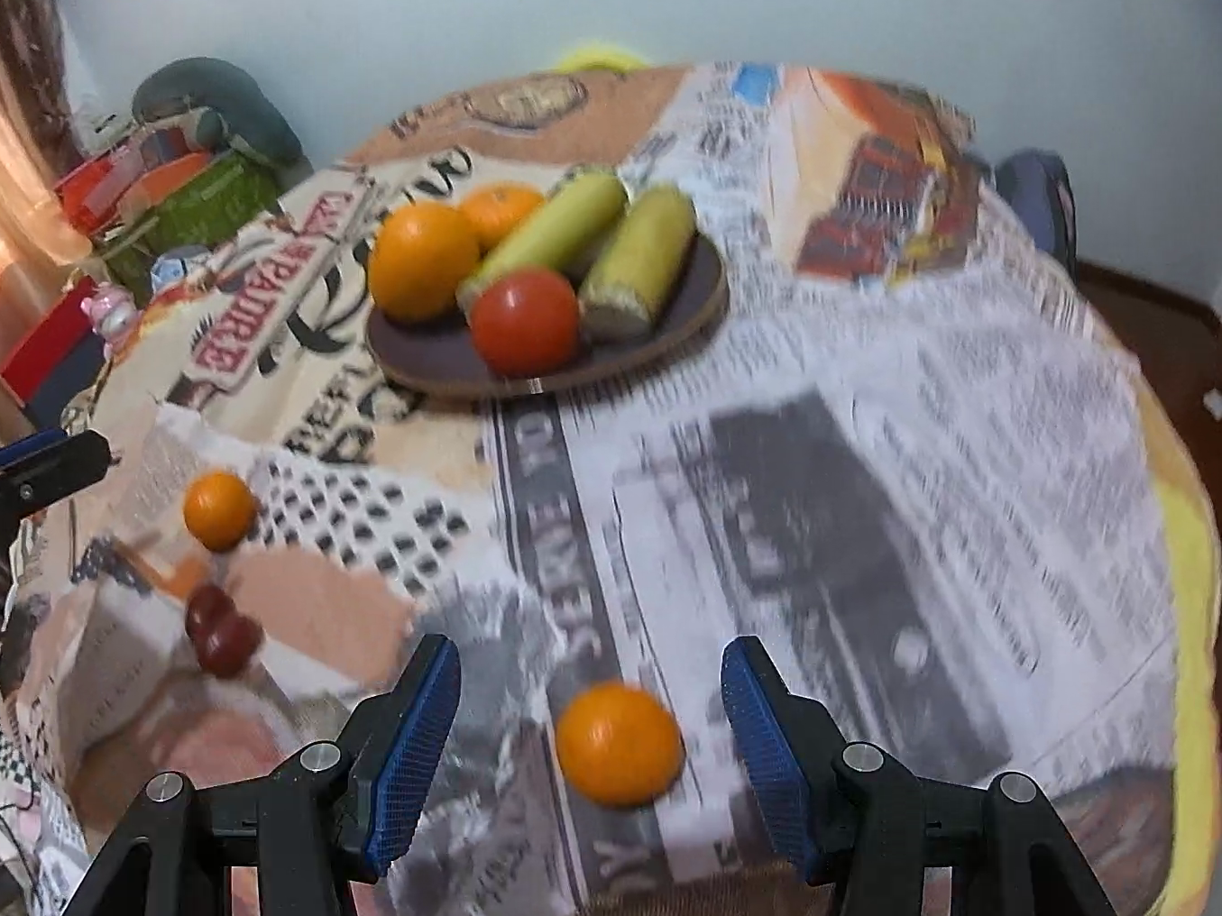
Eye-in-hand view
1. How wide does the red tomato at column 525, row 316 measure?
1.9 in
2. Ranking the dark plate at column 430, row 357 and the red tomato at column 525, row 316 by distance from the camera, which comes out farther?
the dark plate
3. Which one is farther, camera-wise: the orange at column 620, row 748 or the newspaper-print cloth at column 901, row 475?
the newspaper-print cloth
